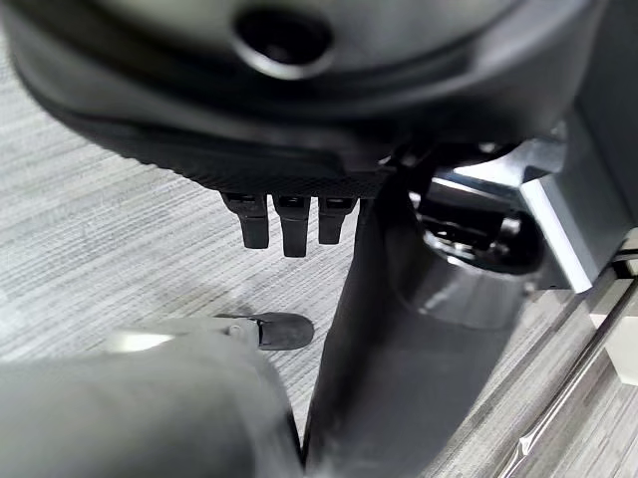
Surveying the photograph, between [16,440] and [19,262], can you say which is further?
[19,262]

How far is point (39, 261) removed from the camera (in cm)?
50.4

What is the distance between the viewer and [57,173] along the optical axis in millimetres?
526

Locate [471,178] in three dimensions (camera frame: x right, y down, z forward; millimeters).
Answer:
(27, -14, 60)

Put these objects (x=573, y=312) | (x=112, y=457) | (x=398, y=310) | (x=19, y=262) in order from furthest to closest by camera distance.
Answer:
(x=573, y=312) > (x=19, y=262) > (x=112, y=457) > (x=398, y=310)

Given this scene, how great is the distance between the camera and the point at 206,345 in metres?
0.194

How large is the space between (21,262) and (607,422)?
1317mm

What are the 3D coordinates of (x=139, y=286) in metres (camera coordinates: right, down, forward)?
(-0.341, 0.062, 0.532)

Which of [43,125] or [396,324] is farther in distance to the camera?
[43,125]

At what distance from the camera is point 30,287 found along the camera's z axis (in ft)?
1.627

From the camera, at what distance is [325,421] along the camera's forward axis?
8.5 cm

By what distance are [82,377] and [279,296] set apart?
0.492 meters

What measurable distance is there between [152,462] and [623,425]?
1145 mm

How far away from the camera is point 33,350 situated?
48.3cm

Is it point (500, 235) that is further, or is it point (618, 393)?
point (618, 393)

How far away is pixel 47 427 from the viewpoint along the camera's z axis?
0.084 m

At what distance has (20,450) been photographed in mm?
76

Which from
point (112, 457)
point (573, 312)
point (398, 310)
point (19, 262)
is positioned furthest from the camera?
point (573, 312)

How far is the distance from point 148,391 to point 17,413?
0.114 feet

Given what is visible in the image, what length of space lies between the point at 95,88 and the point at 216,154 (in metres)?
0.021

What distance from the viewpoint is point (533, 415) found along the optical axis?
694 millimetres

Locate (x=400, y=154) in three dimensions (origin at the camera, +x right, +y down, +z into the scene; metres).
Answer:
(0.013, -0.019, 0.061)

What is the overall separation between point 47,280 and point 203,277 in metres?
0.244
